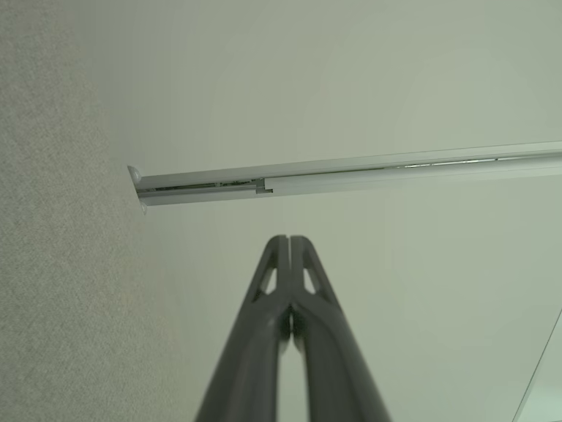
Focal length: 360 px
Input: In terms of distance from the camera, does the spot at x=301, y=190 exceed the spot at x=524, y=340? Reply YES or NO.
Output: NO.
Input: From where the camera stands, is the spot at x=430, y=275 or the spot at x=360, y=89 closer?
Output: The spot at x=360, y=89.
Input: Depth estimate for the spot at x=146, y=267, please.
Output: About 16 inches.
Input: Let me know the depth of the spot at x=535, y=318.
Output: About 38 inches.
Input: How far does the camera sit from the spot at x=518, y=290?
Output: About 36 inches.
